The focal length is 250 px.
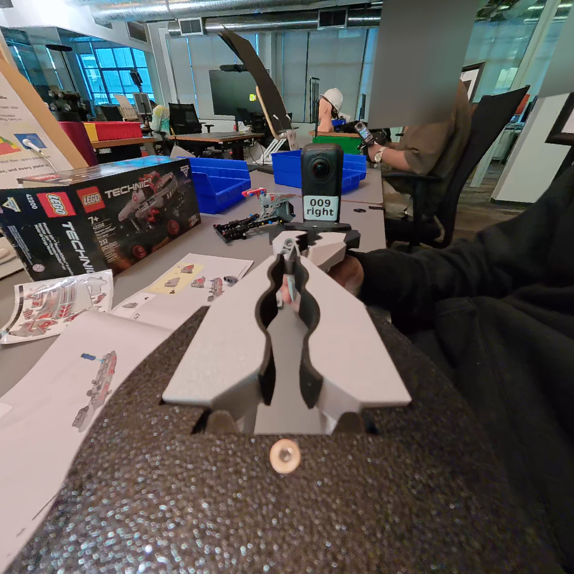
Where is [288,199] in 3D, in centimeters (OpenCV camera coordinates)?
(0.3, -19.2, 53.6)

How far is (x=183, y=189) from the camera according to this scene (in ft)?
1.686

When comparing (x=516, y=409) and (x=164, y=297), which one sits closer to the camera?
(x=516, y=409)

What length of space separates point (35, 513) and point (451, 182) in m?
1.462

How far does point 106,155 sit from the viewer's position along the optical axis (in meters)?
1.969

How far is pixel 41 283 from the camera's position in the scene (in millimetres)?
348

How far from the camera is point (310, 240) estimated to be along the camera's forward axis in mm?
259

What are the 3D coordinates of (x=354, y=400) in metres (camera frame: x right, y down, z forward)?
(0.018, 0.029, 0.065)

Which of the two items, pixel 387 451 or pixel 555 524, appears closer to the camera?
pixel 387 451

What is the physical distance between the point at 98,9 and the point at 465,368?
27.438 ft

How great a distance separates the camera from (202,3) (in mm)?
4708

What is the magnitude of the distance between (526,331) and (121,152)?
8.609 ft

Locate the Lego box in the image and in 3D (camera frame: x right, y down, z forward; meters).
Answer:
(97, 214), at (-0.271, -0.105, 0.353)

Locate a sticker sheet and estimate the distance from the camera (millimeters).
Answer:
(58, 303), 337 millimeters

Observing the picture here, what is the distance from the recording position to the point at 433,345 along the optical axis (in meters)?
0.307

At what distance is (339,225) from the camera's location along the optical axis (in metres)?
0.271

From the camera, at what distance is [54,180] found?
32.8cm

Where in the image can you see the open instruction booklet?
[183,284]

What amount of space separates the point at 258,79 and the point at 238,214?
2.977 feet

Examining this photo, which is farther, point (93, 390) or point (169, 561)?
point (93, 390)
